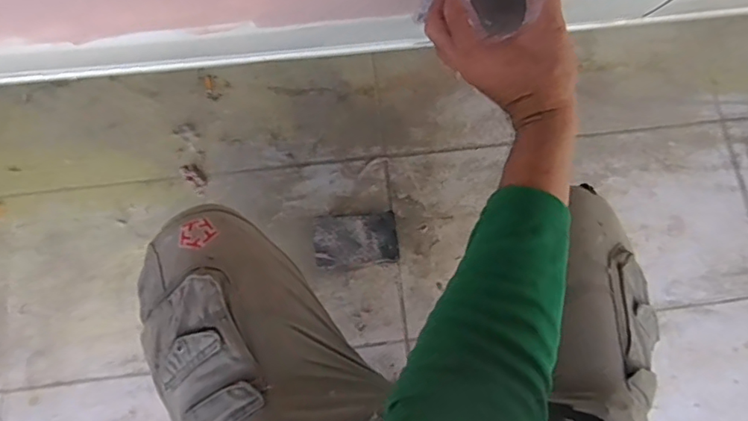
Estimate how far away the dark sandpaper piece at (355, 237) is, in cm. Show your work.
Endpoints: (312, 245), (398, 240)
Actual span ~ 13.6 cm
Apparent span = sqrt((398 - 312)**2 + (245 - 240)**2) = 86 px
Focal length ~ 540 px
Depth = focal length * actual span / apparent span = 540 * 13.6 / 86 = 85.4 cm
